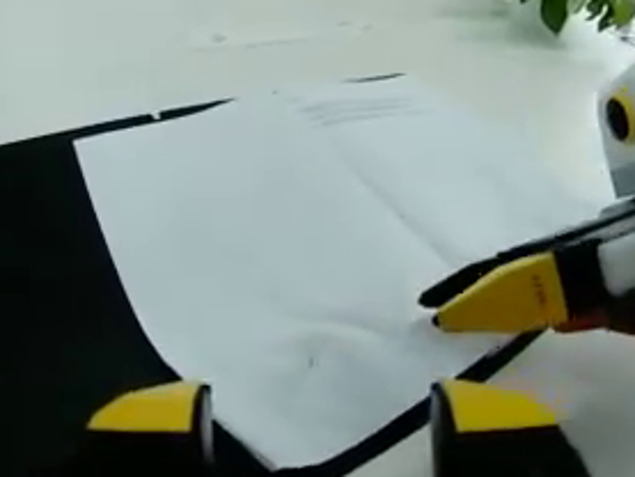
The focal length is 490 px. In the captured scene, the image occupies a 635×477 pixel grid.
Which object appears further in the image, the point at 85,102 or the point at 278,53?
the point at 278,53

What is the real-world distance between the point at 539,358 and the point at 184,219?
0.241 meters

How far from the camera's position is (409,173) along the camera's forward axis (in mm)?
374

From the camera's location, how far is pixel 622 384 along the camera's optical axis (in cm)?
25.9

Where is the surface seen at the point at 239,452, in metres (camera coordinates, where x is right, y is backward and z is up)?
(-0.035, -0.206, -0.100)

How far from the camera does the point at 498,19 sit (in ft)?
2.823

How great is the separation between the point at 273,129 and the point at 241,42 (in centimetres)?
20.8

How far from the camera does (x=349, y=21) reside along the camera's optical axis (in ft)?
2.152

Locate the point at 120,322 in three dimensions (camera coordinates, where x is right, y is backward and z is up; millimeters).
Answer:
(-106, -244, -48)

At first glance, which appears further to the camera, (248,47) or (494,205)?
(248,47)

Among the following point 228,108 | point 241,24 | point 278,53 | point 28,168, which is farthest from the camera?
point 241,24

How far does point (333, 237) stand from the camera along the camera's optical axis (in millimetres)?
313

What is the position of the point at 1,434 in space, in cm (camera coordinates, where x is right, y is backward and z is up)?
(-14.8, -18.0, -10.0)

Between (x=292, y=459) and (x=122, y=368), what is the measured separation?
0.094 m

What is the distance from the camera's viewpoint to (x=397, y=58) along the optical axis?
1.888ft

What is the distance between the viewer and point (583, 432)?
233mm

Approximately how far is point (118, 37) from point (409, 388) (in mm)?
493

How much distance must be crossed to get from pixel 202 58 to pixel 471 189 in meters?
0.314

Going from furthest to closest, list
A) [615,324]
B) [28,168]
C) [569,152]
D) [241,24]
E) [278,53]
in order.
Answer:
[241,24]
[278,53]
[569,152]
[28,168]
[615,324]

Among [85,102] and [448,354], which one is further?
[85,102]

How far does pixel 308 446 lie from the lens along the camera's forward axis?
21.1 cm

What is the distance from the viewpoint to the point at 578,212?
37.1 cm
